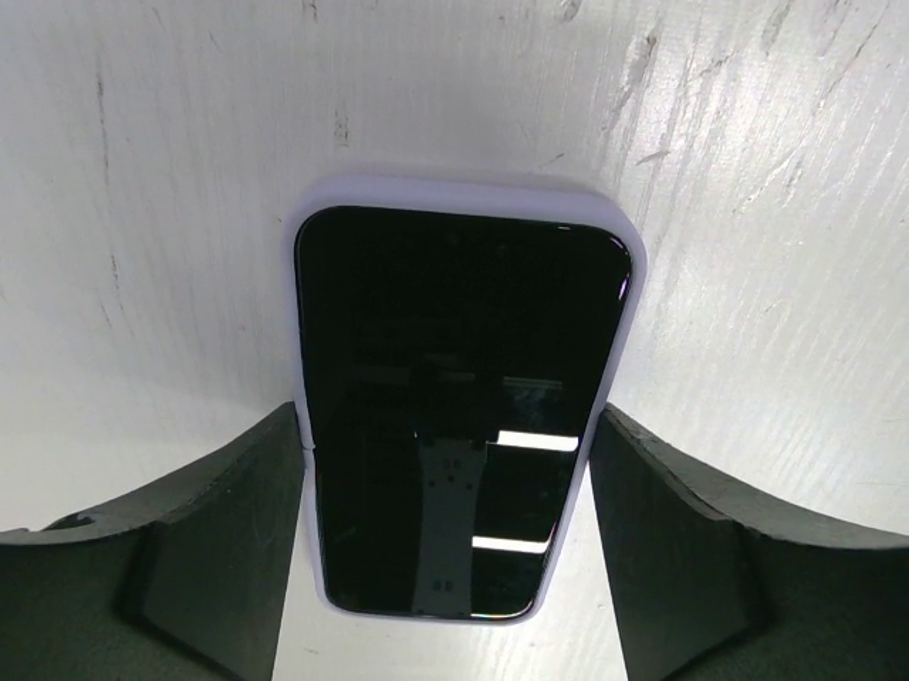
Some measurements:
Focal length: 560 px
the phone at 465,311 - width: 70mm.
